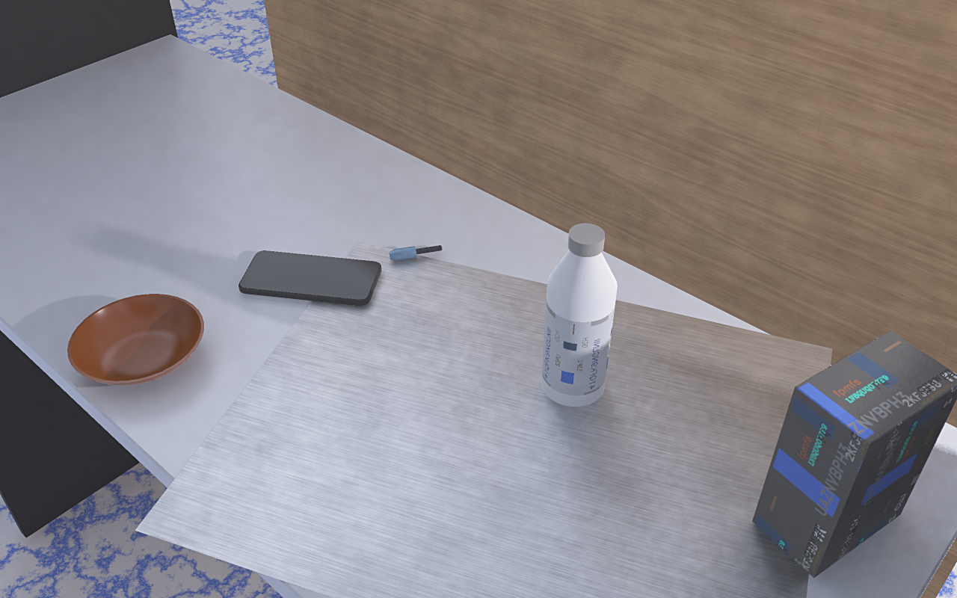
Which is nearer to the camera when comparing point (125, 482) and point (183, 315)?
point (183, 315)

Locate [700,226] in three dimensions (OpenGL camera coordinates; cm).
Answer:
(28.7, 9.4, -118.2)

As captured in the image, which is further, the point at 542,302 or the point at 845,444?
the point at 542,302

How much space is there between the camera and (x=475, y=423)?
83.7cm

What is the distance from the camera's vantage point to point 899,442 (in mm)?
646

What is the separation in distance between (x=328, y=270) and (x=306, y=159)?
0.808ft

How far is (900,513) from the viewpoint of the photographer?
2.485ft

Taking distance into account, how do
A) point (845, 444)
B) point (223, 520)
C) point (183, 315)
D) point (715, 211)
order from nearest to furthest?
point (845, 444) → point (223, 520) → point (183, 315) → point (715, 211)

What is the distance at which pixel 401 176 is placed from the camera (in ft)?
3.781

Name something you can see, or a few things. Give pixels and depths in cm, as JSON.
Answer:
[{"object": "plug", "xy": [411, 252], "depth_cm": 101.5}, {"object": "box", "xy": [853, 449], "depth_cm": 62.6}]

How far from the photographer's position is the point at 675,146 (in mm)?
1147

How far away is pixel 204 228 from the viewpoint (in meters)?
1.068

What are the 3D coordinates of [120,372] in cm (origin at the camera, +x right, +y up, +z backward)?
(-34.4, -7.1, -88.3)

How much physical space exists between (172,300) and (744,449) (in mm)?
575

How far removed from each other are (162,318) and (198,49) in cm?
65.2

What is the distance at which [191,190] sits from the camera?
1128 millimetres

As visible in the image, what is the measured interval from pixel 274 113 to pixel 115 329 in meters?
0.464

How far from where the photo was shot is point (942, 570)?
119.0 centimetres
